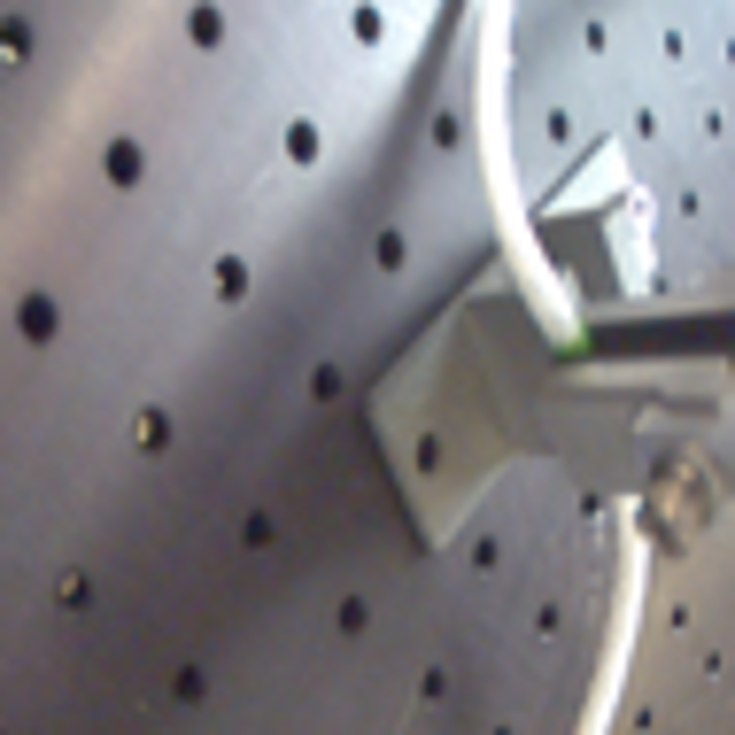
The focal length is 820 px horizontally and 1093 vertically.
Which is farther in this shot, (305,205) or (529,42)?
(529,42)

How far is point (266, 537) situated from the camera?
0.493 ft

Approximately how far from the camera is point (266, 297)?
0.486ft

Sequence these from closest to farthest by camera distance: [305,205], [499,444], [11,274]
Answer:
[11,274] < [305,205] < [499,444]

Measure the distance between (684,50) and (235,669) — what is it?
0.175 metres

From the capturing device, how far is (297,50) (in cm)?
15.0

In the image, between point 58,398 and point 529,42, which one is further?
point 529,42

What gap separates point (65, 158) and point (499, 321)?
0.284 ft

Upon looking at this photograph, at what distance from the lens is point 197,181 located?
0.460ft

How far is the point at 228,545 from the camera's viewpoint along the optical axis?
14.5 cm

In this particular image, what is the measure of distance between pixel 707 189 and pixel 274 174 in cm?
13.9

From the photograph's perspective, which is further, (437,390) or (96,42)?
(437,390)

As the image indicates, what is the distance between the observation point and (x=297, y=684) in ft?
0.503

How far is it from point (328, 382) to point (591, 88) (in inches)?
3.60

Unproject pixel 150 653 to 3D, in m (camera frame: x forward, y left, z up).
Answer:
(0.137, 0.038, -0.038)

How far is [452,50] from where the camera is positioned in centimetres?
17.0

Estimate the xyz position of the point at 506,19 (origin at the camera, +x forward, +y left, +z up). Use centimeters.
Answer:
(15.9, -2.8, 5.4)

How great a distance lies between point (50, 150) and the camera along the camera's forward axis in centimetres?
12.6

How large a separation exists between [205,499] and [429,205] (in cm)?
6.5

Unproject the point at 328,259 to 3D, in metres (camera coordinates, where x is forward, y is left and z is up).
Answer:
(0.155, 0.007, 0.016)

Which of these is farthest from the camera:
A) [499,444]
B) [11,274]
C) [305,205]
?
[499,444]

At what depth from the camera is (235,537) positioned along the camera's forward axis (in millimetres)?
146

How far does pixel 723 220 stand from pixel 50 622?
200 mm
